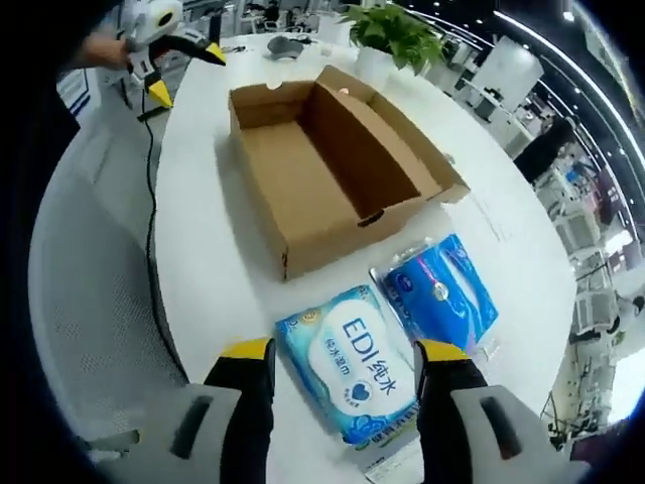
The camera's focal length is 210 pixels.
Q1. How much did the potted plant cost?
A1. Can't tell from the photo.

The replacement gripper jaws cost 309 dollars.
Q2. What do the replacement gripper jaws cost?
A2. 309 dollars

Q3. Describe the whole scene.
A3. A white table in a bright, open office holds an open cardboard box, two blue packs and a green plant in a white pot. A gripper with yellow-tipped jaws reaches in from the bottom, and another yellow-tipped gripper is at the upper left. Desks, chairs and ceiling lights fill the background.

Q4. What's the distance between the light blue wipes pack at (348, 373) and the shoe box at (324, 171)?
A4. 27.1 centimetres

Q5. The darker blue pack at (444, 292) or the point at (488, 209): which one is nearer the camera?
A5. the darker blue pack at (444, 292)

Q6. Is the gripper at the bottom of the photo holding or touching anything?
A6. Its jaws are open on either side of a soft pack, but it doesn't clearly have a grip on it.

